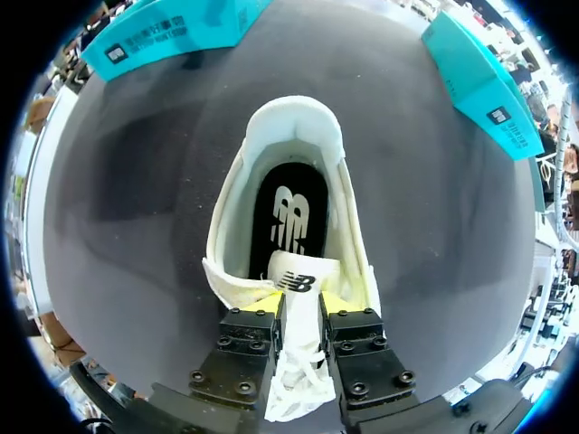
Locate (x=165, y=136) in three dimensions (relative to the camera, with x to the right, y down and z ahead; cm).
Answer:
(-17.4, -10.8, 17.6)

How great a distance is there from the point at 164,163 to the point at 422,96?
40.0cm

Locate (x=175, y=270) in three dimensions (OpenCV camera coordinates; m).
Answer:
(-0.141, 0.054, 0.173)

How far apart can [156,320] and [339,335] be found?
0.236 meters

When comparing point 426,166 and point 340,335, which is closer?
point 340,335

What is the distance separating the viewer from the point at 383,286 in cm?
19.8

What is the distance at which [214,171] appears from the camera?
0.183 metres

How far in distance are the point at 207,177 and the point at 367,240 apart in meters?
0.186

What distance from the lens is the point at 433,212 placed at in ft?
0.696

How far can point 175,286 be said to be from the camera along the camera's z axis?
0.563 ft

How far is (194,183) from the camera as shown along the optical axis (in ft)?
0.590

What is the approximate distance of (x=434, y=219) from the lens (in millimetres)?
212

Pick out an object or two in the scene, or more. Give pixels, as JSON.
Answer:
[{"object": "insole", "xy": [289, 212]}, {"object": "tongue", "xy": [305, 272]}]

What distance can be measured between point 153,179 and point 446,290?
0.425 meters

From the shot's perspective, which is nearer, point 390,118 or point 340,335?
point 340,335

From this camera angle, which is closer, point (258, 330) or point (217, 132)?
point (258, 330)

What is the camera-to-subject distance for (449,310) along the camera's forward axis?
21.1 cm

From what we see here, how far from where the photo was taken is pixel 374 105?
210 mm
